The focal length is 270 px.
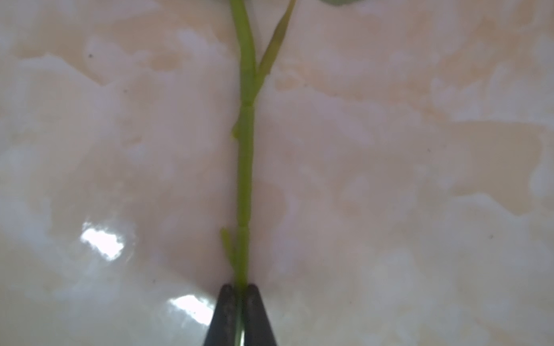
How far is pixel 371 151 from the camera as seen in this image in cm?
9.7

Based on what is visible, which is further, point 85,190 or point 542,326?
point 542,326

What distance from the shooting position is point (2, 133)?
72 mm

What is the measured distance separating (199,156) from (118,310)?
62mm

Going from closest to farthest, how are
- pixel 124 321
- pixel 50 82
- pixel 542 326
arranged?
pixel 50 82
pixel 124 321
pixel 542 326

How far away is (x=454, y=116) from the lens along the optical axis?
3.90 inches

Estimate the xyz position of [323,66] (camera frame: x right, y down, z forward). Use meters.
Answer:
(0.014, -0.032, 0.086)

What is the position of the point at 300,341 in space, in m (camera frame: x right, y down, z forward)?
(0.008, 0.060, 0.111)

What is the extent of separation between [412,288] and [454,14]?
90mm

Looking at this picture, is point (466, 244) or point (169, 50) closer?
point (169, 50)

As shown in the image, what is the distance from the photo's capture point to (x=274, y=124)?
8.8 centimetres

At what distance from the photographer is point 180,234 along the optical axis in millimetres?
92

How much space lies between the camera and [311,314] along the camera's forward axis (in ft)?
0.358

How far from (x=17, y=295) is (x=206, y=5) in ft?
0.375

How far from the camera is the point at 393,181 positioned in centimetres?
10.1

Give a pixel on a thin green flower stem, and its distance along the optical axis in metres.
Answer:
(245, 165), 0.088 metres

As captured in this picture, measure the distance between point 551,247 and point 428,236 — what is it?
48 millimetres

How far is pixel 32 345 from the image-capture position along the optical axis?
92 millimetres
